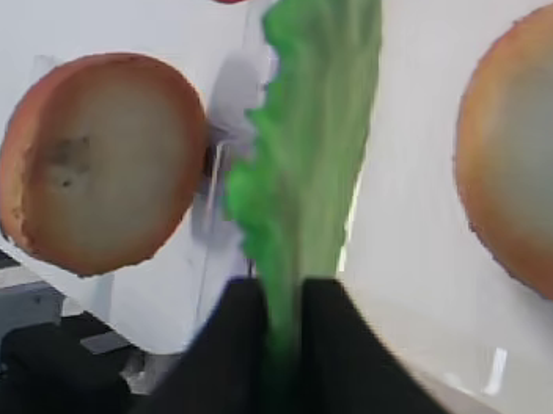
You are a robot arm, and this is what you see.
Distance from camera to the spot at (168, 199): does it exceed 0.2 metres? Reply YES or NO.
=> YES
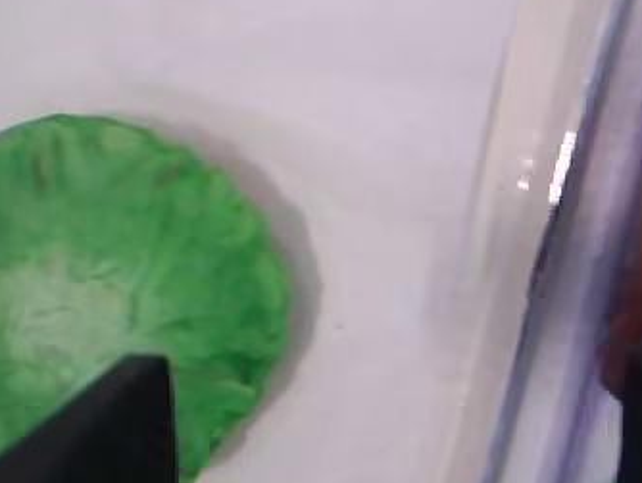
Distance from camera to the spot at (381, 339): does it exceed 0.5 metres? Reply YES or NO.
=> NO
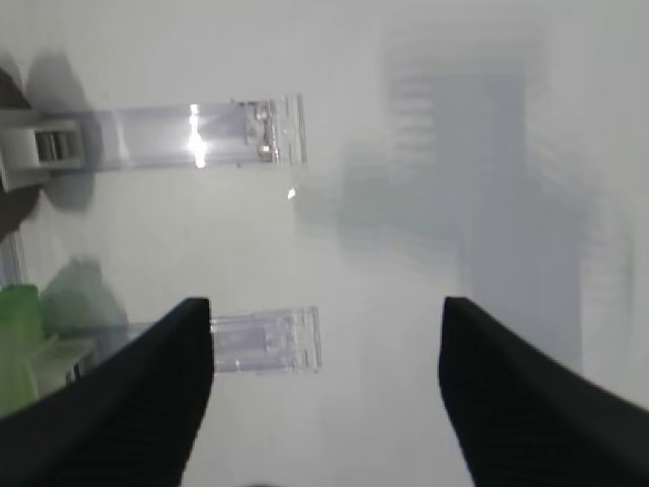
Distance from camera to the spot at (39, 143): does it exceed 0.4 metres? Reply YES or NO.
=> NO
